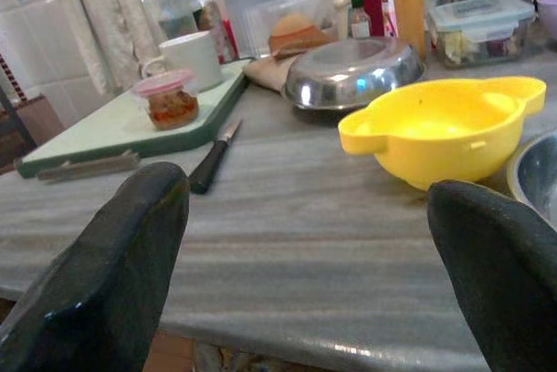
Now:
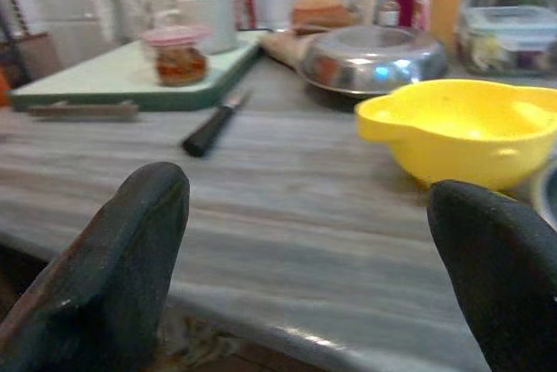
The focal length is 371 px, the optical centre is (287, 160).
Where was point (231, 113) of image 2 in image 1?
[226, 146]
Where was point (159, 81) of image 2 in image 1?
[155, 127]
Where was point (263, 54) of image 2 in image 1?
[249, 83]
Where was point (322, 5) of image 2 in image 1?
[296, 28]
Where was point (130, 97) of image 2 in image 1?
[130, 146]
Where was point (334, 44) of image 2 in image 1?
[312, 64]
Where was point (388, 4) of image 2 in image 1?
[358, 16]
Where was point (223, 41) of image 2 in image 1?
[209, 78]
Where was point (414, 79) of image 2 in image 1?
[392, 85]
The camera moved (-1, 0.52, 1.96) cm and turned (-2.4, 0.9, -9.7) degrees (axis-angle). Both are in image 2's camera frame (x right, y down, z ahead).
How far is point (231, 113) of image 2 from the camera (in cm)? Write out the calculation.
Match in image 1: (226, 146)
Lens distortion: small
Without the rotation = (226, 146) rotated by (2.4, -0.9, 9.7) degrees = (224, 120)
Shift in x = 224 - 231 = -7 px, too small to triangulate
Depth ≈ 39.5 cm
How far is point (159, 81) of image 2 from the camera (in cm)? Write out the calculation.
Match in image 1: (155, 127)
Lens distortion: small
Without the rotation = (155, 127) rotated by (2.4, -0.9, 9.7) degrees = (156, 89)
Shift in y = 89 - 81 = 8 px, too small to triangulate
Depth ≈ 46.5 cm
